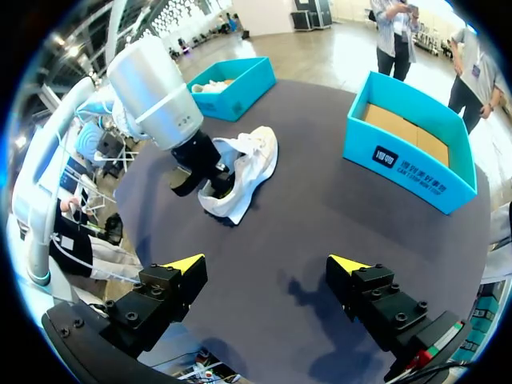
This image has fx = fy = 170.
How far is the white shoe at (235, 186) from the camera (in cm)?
41.8
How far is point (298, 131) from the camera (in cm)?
48.8
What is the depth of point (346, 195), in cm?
37.2
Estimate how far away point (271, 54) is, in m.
2.610
